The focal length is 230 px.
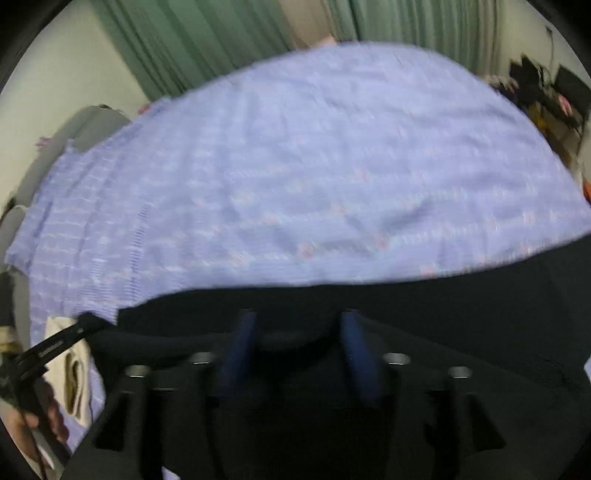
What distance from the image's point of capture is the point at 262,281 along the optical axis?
0.846 feet

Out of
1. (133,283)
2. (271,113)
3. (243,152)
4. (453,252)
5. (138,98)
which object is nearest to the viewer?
(453,252)

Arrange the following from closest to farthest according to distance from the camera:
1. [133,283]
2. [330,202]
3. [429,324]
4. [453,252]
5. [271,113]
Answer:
[429,324]
[453,252]
[330,202]
[133,283]
[271,113]

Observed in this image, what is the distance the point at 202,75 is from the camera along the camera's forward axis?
54.29 inches

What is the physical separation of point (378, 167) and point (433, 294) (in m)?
0.189

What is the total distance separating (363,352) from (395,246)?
18.4 cm

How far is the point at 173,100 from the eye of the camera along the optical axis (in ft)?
3.015

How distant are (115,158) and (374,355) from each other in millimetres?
1048

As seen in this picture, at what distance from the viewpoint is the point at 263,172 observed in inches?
13.27

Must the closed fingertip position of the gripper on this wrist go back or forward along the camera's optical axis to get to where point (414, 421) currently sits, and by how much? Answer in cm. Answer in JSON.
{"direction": "back", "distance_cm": 8.3}

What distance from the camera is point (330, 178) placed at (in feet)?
0.989

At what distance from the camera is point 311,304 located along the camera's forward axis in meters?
0.222

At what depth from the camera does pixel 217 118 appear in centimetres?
49.0

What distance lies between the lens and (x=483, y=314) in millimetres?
181

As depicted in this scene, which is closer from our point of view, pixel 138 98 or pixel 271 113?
pixel 271 113

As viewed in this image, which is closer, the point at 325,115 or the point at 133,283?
the point at 133,283

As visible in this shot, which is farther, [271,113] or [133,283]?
[271,113]

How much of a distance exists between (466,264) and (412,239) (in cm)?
7.4

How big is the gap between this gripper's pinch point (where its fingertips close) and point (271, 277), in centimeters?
13.3

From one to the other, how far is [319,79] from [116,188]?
688 millimetres

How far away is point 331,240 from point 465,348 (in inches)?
7.70

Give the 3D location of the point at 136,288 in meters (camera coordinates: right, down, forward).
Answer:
(-0.274, 0.058, 0.309)

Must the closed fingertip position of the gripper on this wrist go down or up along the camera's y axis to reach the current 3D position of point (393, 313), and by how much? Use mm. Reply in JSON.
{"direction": "down", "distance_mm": 22}

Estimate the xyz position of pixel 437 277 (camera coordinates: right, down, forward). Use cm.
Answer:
(14.9, 2.6, 21.5)

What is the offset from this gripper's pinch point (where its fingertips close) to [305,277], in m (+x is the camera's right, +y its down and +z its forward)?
(0.005, -0.011, 0.120)

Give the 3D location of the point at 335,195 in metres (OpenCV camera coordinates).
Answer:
(0.047, -0.075, 0.287)

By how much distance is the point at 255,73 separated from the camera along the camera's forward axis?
0.666m
